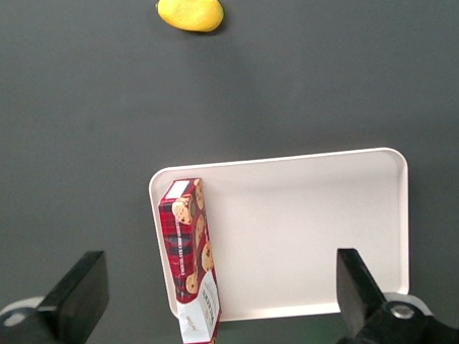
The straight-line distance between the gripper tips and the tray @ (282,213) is 0.444 metres.
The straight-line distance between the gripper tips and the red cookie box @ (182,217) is 0.360 metres.
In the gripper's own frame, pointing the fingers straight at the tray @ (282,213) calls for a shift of 0.066 metres right and 0.152 metres down.
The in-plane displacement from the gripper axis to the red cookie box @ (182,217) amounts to 0.071 metres left and 0.123 metres down.
